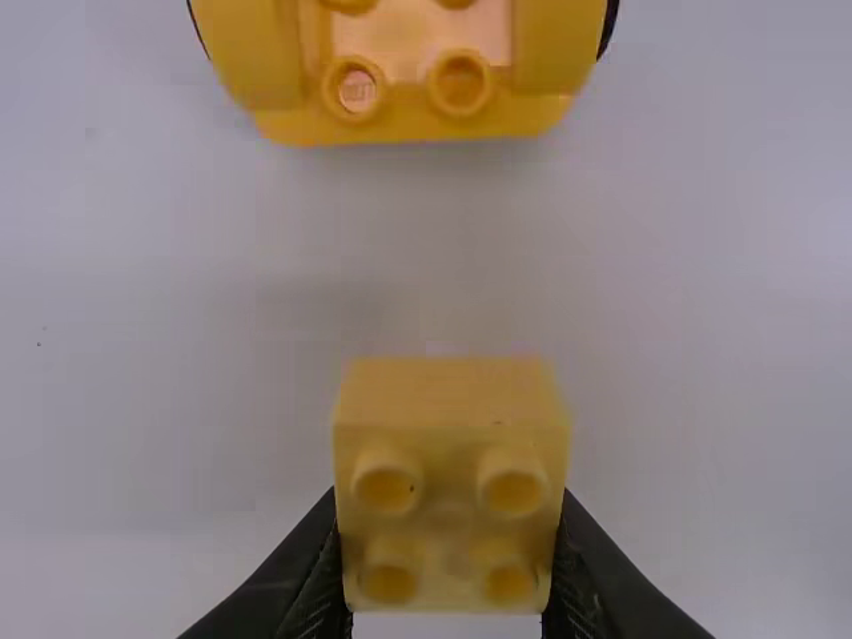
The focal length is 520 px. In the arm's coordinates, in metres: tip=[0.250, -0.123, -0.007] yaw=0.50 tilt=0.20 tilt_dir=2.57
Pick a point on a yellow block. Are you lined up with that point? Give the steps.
Yellow block: at (450, 400)
Spot straight below the gripper: (440, 513)
Offset right in the picture ≈ 0.002 m
Offset up in the picture ≈ 0.025 m
Picture right, in the arm's axes = (cos(yaw), sin(yaw)) = (cos(0.50), sin(0.50)) = (0.878, 0.479)
Picture up, in the arm's axes = (-sin(yaw), cos(yaw)) = (-0.479, 0.878)
Move = offset right × picture right + offset up × picture up = 0.002 × (0.878, 0.479) + 0.025 × (-0.479, 0.878) = (-0.010, 0.023) m
Target = tip + move = (0.250, -0.123) + (-0.010, 0.023) = (0.240, -0.100) m
Distance to move = √((-0.010)² + 0.023²) = 0.025 m
Lined up (within 0.02 m)? 0.025 ≥ 0.02, so no
